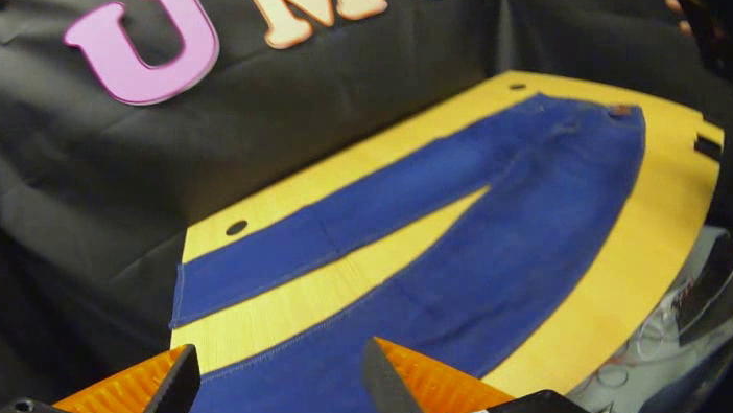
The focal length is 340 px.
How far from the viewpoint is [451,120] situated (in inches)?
31.03

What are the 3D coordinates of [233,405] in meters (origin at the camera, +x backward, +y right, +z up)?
(-0.277, -0.125, -0.243)

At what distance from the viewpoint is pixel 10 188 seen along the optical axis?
439 millimetres

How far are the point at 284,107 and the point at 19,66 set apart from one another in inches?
25.85

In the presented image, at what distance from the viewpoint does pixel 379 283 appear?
1.325ft

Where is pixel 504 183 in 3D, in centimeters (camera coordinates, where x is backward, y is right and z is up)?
(-49.5, 22.0, 4.0)

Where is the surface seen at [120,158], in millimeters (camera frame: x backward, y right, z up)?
(-590, -538, 128)

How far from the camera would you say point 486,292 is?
1.101 ft

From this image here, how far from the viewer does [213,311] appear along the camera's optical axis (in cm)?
43.7

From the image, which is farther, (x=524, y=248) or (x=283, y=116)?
(x=283, y=116)

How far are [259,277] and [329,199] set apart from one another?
0.764ft

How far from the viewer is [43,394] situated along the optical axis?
294mm

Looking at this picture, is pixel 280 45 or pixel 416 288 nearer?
pixel 416 288

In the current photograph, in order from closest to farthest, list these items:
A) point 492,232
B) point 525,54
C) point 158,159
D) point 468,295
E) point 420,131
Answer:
1. point 468,295
2. point 492,232
3. point 158,159
4. point 420,131
5. point 525,54

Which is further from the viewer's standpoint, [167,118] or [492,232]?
[167,118]

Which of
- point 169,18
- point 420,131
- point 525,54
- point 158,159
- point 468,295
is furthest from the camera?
point 525,54

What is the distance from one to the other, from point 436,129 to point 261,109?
1.356 ft

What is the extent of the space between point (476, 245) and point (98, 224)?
0.803 m

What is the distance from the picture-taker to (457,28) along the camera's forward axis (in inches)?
32.98

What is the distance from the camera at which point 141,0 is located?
1.494ft

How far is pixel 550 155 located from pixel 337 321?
0.467 metres

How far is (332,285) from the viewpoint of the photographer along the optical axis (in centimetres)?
42.6

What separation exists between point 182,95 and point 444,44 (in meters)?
0.713
